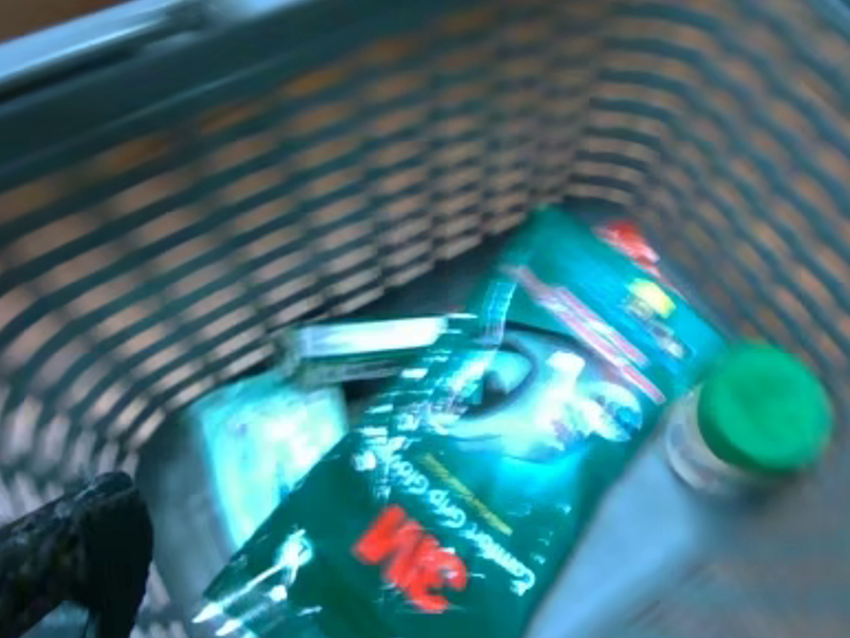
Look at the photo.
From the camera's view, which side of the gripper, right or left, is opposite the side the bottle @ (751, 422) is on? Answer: left
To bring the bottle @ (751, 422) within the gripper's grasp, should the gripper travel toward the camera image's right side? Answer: yes
